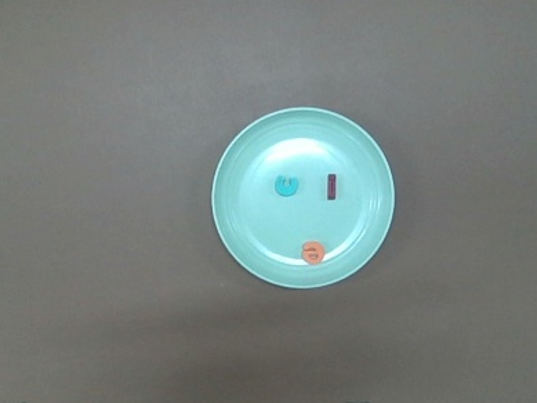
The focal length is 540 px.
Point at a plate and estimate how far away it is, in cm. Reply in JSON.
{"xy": [303, 187], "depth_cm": 59.9}
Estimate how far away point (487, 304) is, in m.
0.60
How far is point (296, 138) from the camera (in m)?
0.59
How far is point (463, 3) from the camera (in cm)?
57.9
